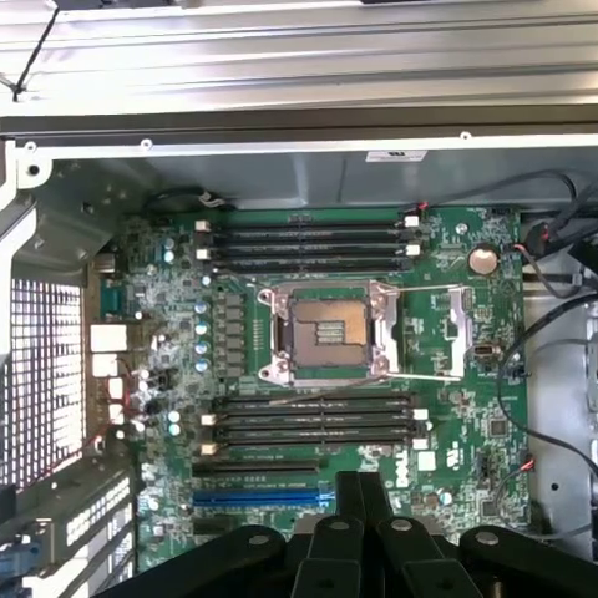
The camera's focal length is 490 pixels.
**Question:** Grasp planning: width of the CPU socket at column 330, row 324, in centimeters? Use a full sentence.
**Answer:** To grasp the CPU socket at column 330, row 324, the gripper must open about 8.7 centimeters.

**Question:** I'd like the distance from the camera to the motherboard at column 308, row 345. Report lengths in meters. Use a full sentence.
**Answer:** Looking through the camera, the motherboard at column 308, row 345 is about 0.356 meters away.

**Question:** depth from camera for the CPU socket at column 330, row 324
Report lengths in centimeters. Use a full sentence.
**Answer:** In camera coordinates, the CPU socket at column 330, row 324 has a depth of 35.7 centimeters.

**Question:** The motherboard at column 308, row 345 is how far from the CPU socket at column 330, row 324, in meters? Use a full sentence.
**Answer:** The distance separating the CPU socket at column 330, row 324 and the motherboard at column 308, row 345 is roughly 0.022 meters.

